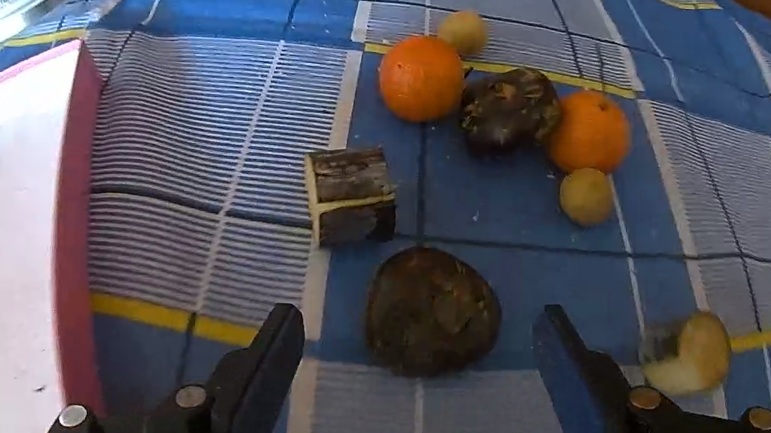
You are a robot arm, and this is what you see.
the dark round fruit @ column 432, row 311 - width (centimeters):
4.4
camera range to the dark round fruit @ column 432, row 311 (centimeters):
12.8
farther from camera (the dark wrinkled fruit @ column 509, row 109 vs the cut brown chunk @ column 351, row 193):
dark wrinkled fruit
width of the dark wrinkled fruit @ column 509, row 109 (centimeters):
4.5
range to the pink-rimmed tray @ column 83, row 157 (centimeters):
14.5
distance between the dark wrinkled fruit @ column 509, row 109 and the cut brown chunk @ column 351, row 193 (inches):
3.2
